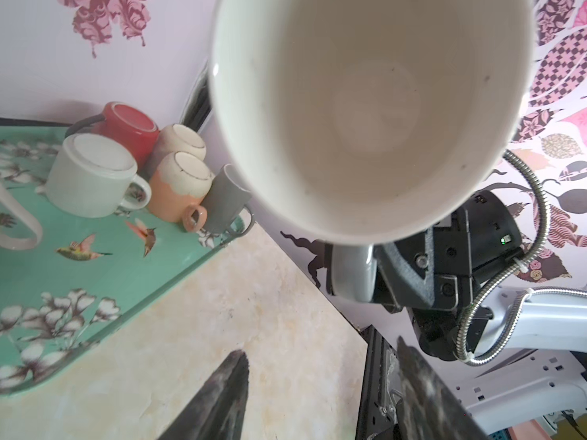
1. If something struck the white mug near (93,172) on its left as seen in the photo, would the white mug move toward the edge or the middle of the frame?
the middle
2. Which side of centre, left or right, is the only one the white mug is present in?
left
